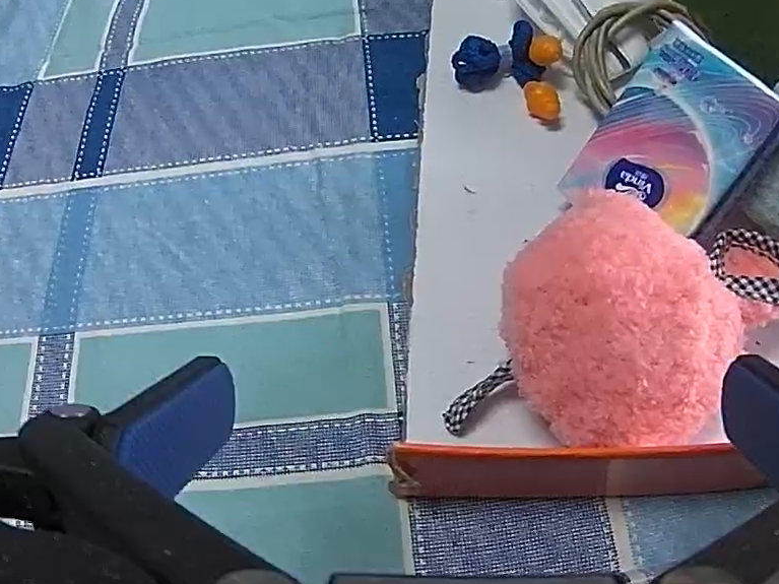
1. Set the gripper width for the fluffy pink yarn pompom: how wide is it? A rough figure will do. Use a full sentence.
Measured across, the fluffy pink yarn pompom comes to 7 cm.
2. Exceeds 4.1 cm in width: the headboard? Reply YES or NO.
The camera can't see the headboard from here.
